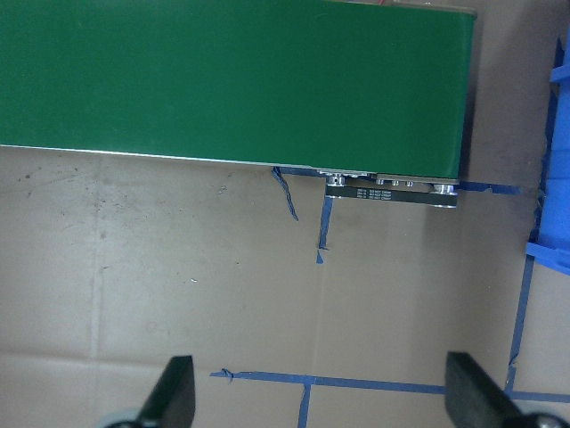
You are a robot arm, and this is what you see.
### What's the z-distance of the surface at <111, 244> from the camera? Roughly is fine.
46 centimetres

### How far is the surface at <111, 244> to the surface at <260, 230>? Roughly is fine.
17 centimetres

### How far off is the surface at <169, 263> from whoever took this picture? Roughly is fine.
46 centimetres

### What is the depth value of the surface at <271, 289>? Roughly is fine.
47 centimetres

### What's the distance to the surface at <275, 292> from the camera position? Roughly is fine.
47 centimetres

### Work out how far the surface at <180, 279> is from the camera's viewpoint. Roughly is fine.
46 centimetres

